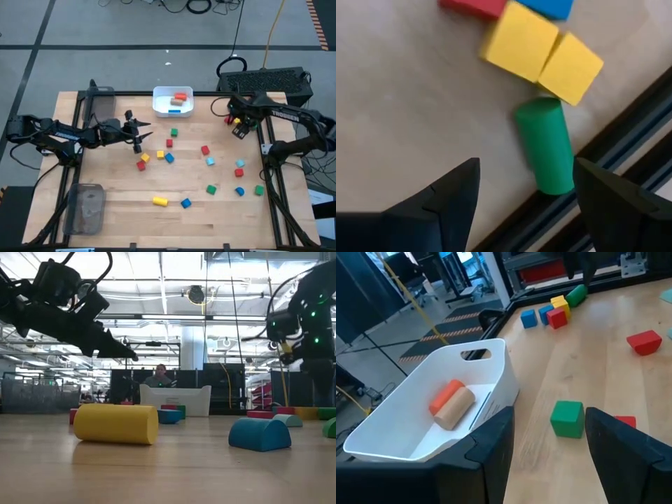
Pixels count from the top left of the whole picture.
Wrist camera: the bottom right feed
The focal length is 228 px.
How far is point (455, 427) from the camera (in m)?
0.33
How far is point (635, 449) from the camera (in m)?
0.07
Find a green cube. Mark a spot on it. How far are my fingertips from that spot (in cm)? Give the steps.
Where the fingertips would meet: at (551, 420), depth ≈ 11.0 cm
Green cube: at (567, 418), depth ≈ 24.2 cm
Ahead = object depth - fingertip depth = 24.2 - 11.0 = 13.2 cm
Right of the fingertips ≈ 2.9 cm
Down from the fingertips ≈ 2.2 cm
Straight-line distance = √(ahead² + right² + down²) = √(13.2² + 2.9² + 2.2²) = 13.7 cm
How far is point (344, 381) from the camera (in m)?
2.39
